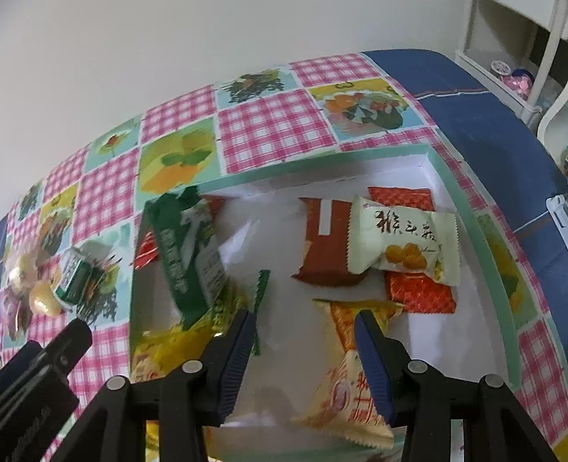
**Question:** In terms of distance to the camera, which is greater: the spot at [409, 112] or the spot at [471, 47]? Tell me briefly.
**Answer:** The spot at [471, 47] is deeper.

**Question:** Out of the spot at [414, 361] and the tall dark-green carton seen at [186, 252], which is closer in? Tell me briefly.
**Answer:** The spot at [414, 361] is nearer.

**Question:** depth from camera for the orange-and-cream crinkle-edged snack packet seen at [349, 392]
Use m. No need to be exact. Tell me briefly.
**Answer:** It's 0.13 m away.

**Question:** Need to know the nearer one: the spot at [285, 89] or the spot at [262, 299]. Tell me briefly.
**Answer:** It looks like the spot at [262, 299] is nearer.

**Question:** Which of these two is further from the camera: the spot at [214, 367], the spot at [239, 101]? Tell me briefly.
**Answer:** The spot at [239, 101] is more distant.

